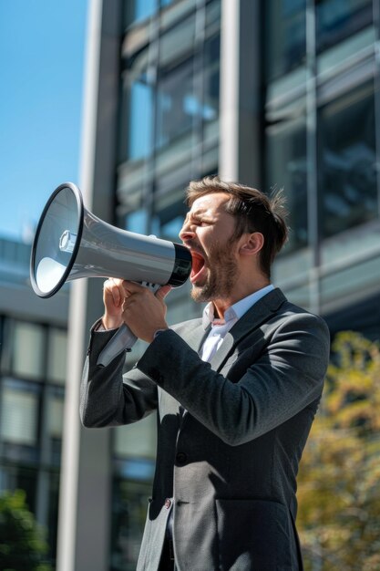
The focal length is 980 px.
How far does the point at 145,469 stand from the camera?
12.4 metres

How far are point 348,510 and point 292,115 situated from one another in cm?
432

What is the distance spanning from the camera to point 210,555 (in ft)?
7.20

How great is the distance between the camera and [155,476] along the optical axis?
2.42m

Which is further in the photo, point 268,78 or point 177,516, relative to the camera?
point 268,78

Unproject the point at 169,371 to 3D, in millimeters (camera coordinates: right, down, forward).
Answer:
(-46, 196, 2217)

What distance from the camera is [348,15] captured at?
32.6 feet

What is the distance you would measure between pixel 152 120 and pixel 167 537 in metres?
10.6

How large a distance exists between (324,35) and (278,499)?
8.66 metres

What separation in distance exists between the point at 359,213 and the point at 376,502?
9.01 feet

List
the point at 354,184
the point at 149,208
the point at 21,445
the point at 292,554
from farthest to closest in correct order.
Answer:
the point at 21,445, the point at 149,208, the point at 354,184, the point at 292,554

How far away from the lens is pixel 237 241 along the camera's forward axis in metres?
2.62

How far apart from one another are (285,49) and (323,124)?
45.6 inches

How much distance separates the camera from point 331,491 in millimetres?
8836

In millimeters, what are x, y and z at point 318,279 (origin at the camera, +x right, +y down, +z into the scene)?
(1287, -59, 9781)

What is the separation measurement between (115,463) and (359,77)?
19.2 feet

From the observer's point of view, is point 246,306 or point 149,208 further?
point 149,208

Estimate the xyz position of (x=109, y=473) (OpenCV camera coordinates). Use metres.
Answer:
(-1.04, 2.44, 12.66)

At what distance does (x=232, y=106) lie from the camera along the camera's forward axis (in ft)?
35.7

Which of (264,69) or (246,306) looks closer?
(246,306)

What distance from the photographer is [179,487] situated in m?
2.30

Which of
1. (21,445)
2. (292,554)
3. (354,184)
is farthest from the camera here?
(21,445)

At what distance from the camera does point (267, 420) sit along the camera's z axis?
7.27 ft
